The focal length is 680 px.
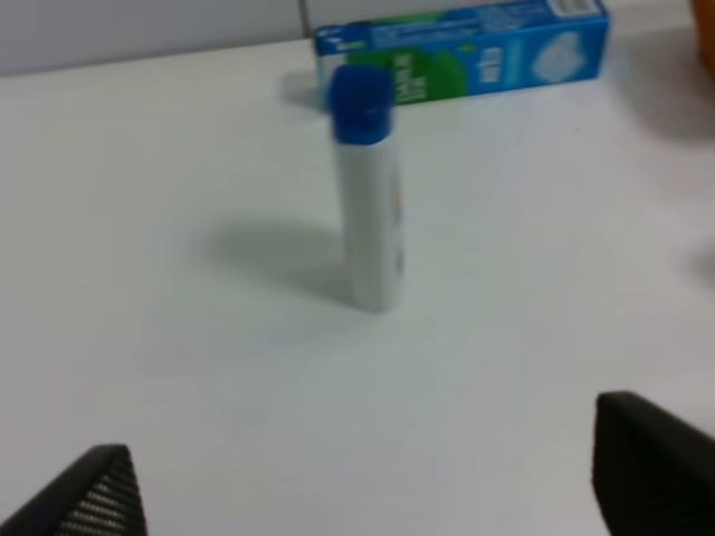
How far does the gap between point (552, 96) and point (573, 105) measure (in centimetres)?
2.0

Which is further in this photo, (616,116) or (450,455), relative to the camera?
(616,116)

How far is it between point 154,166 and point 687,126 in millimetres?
420

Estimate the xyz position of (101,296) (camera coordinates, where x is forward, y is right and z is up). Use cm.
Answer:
(45.5, -17.0, -2.2)

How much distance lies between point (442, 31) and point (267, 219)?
0.208m

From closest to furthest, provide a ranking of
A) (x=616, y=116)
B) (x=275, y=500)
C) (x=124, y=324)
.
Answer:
1. (x=275, y=500)
2. (x=124, y=324)
3. (x=616, y=116)

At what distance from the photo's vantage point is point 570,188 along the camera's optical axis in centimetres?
49.9

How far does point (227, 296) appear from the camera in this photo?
449 millimetres

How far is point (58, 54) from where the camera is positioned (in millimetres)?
646

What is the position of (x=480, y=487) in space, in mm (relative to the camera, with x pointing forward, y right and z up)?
(355, 65, -116)

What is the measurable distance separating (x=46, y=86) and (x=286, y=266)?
0.327 m

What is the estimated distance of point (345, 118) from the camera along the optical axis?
325 mm

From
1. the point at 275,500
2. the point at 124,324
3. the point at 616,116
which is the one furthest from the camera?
the point at 616,116

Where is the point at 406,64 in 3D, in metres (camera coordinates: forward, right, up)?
(0.542, 0.040, 0.159)

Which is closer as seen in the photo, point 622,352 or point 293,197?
point 622,352

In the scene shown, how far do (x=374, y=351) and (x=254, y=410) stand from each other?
80 mm

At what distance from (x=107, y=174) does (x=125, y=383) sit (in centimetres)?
19.9

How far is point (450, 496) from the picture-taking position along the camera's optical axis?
1.158 ft

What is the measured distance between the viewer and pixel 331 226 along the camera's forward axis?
1.598 ft

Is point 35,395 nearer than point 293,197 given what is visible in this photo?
Yes

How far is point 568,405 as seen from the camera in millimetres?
383

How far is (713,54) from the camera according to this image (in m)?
0.560

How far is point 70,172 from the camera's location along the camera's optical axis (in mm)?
541
